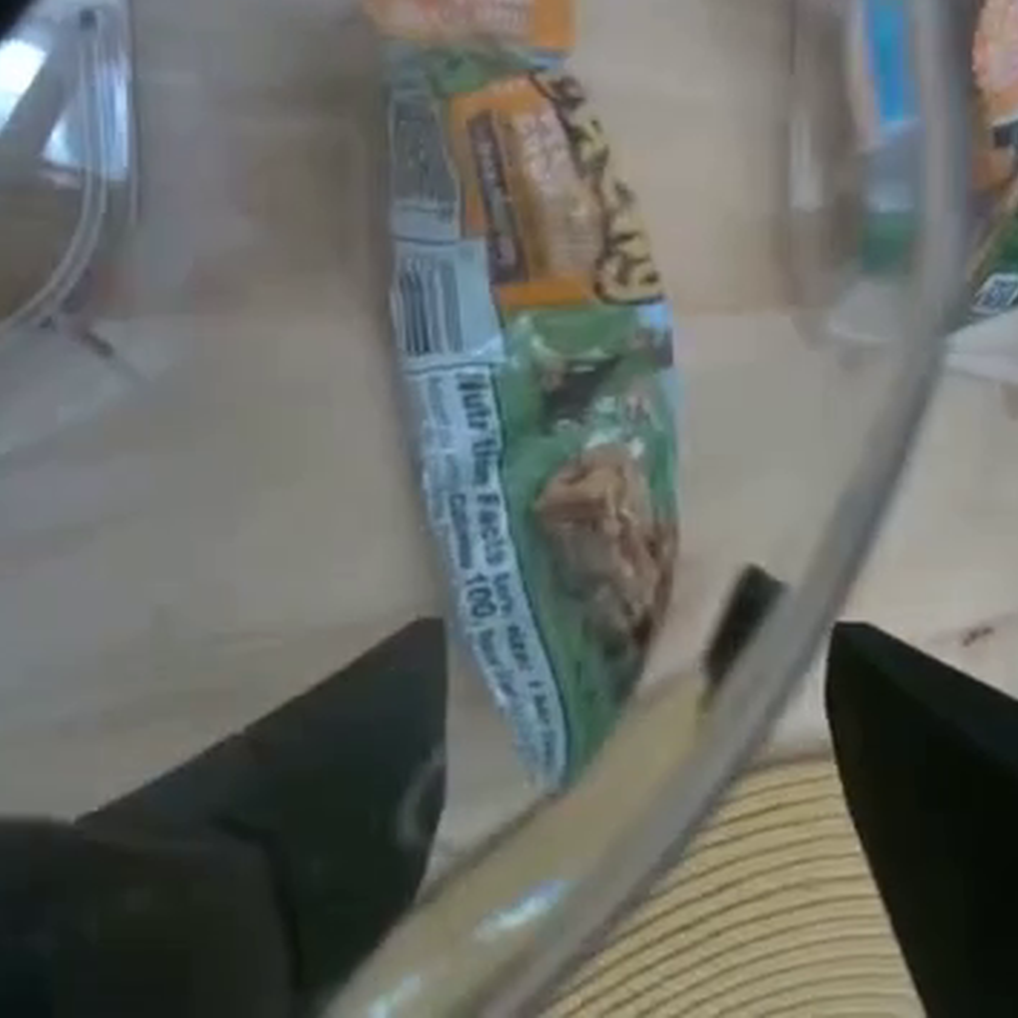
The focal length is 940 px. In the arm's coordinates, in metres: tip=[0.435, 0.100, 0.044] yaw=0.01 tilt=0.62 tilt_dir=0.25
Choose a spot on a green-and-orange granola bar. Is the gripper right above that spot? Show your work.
Green-and-orange granola bar: pixel (544, 473)
Where the gripper would land: (537, 618)
Gap right in the image ≈ 0.002 m
Gap up in the image ≈ 0.020 m
Image right, in the arm's axes = (cos(yaw), sin(yaw)) = (cos(0.01), sin(0.01)) = (1.000, 0.010)
Image up, in the arm's axes = (-sin(yaw), cos(yaw)) = (-0.010, 1.000)
Move = gap right × image right + gap up × image up = 0.002 × (1.000, 0.010) + 0.020 × (-0.010, 1.000) = (0.002, 0.020) m
Target = tip + move = (0.435, 0.100) + (0.002, 0.020) = (0.437, 0.120) m
Length of the move = √(0.002² + 0.020²) = 0.02010 m
Lined up (within 0.02 m)? 0.02010 ≥ 0.02, so no
